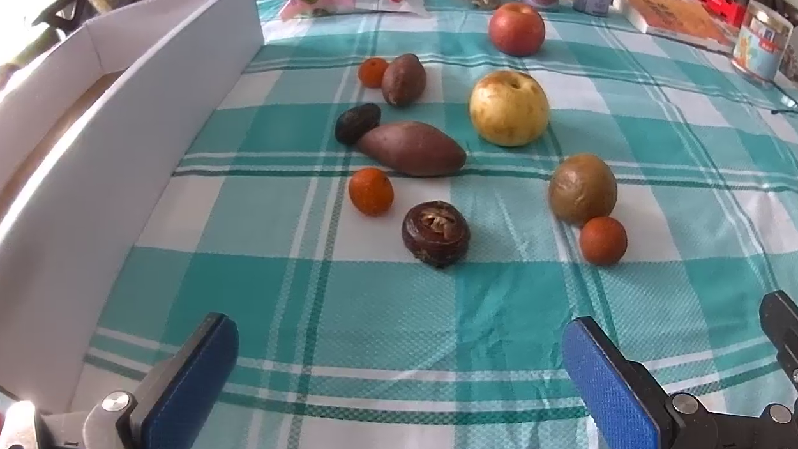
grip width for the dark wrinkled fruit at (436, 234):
1.7 inches
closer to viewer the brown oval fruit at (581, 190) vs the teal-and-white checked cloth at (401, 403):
The teal-and-white checked cloth
